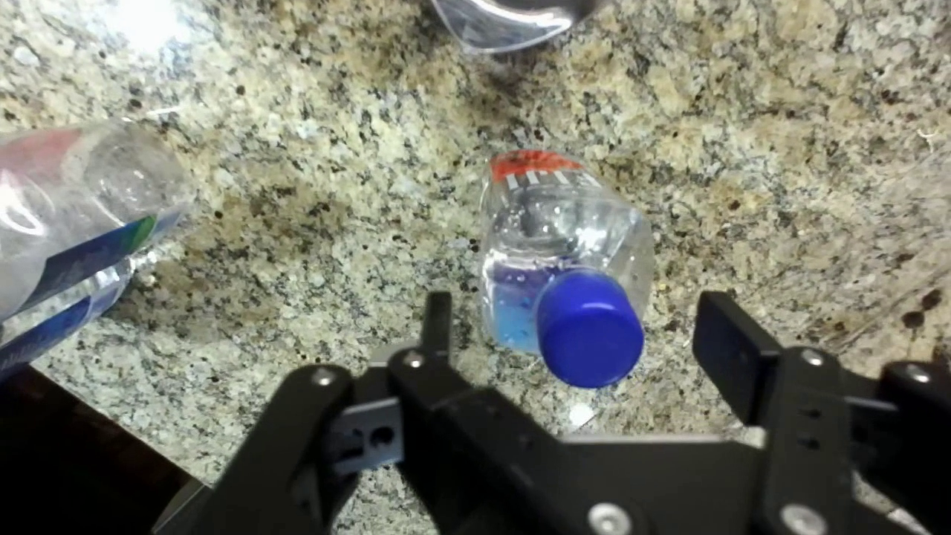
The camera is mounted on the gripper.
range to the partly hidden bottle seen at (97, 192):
24cm.
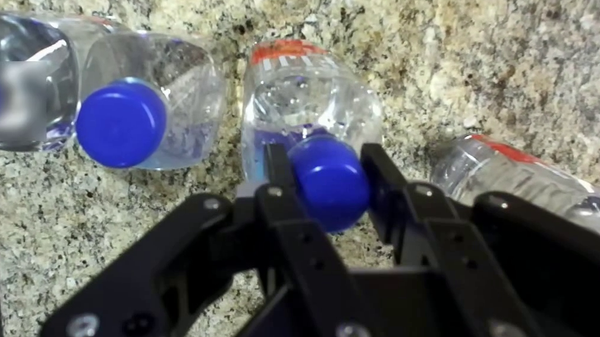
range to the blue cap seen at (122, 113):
15cm.
